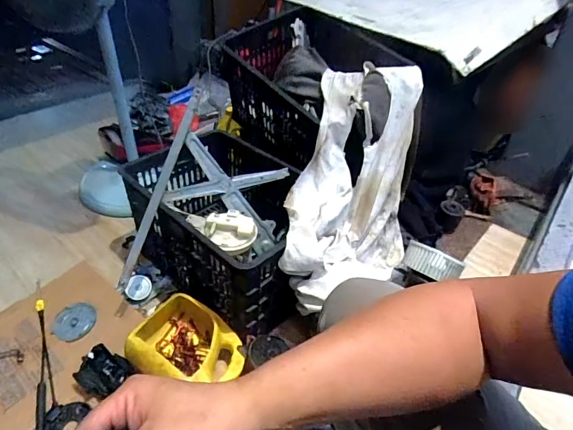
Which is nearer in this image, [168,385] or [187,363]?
[168,385]

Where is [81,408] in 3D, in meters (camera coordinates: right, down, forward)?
(-0.412, 0.388, 0.738)

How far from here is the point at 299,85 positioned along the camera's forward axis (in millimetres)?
1042

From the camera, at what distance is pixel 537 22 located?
1.259 m

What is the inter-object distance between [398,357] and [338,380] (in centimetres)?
5.2

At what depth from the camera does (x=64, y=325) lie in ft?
2.921

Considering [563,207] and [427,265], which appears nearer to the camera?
[427,265]

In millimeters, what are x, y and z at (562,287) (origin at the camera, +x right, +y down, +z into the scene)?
(196, 51, 286)

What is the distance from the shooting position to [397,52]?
3.562 ft

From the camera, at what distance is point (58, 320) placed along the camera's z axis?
0.898 metres

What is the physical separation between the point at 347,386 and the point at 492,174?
1.479m

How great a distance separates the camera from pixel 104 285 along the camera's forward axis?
0.986 m

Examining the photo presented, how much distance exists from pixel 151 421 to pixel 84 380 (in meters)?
0.633

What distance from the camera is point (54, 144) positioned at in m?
1.706

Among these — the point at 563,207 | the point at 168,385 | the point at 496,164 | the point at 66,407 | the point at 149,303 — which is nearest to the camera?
the point at 168,385

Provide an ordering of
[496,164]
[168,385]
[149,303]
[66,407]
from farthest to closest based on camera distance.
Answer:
[496,164], [149,303], [66,407], [168,385]

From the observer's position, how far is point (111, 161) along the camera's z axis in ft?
4.781

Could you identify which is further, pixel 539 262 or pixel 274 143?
pixel 274 143

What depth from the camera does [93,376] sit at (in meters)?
0.748

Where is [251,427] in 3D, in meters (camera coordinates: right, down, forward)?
(-0.025, 0.149, 0.266)

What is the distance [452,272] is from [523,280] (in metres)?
0.690

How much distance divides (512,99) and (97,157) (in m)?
1.590

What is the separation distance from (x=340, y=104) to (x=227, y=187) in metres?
0.339
